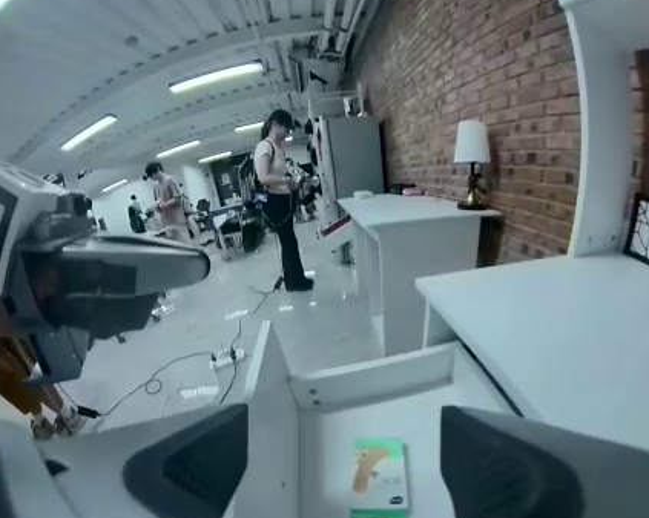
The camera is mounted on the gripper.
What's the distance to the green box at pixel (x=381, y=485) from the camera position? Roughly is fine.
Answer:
Roughly 0.20 m.
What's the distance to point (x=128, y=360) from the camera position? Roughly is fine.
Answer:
Roughly 1.49 m.
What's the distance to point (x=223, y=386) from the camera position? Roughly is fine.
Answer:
Roughly 1.16 m.
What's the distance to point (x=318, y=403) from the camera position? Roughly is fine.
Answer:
Roughly 0.35 m.
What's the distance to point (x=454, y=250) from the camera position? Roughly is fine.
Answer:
Roughly 0.92 m.
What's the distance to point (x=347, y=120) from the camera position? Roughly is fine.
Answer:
Roughly 2.09 m.
